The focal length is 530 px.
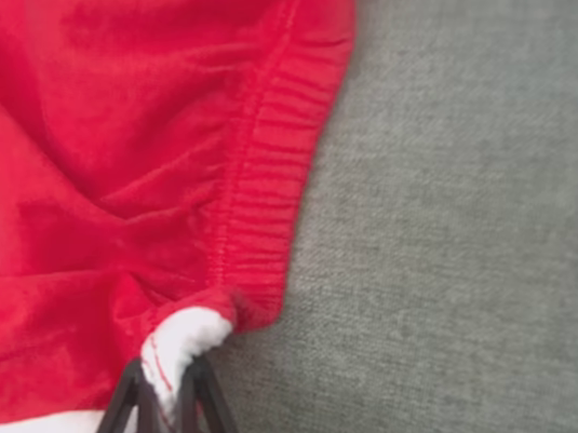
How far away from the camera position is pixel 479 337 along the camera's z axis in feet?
0.379

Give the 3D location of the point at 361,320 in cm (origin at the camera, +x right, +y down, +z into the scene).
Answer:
(1.6, 2.3, 12.2)

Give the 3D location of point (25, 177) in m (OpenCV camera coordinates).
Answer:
(-0.068, -0.012, 0.132)

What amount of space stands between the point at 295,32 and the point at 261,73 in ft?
0.037

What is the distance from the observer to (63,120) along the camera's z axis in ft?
0.447

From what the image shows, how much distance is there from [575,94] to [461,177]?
24mm

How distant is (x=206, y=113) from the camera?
13.6 centimetres

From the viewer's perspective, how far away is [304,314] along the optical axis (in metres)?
0.126

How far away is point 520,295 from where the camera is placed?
0.115m

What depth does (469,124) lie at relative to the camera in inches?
4.88

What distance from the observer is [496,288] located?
0.382ft

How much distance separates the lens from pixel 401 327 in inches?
4.69

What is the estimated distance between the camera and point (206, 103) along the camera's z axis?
0.447 ft

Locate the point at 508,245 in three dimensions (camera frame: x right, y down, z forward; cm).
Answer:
(4.2, 0.6, 11.8)

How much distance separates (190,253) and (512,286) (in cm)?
6.9

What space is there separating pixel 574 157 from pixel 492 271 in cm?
2.5

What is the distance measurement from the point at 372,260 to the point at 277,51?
0.177ft
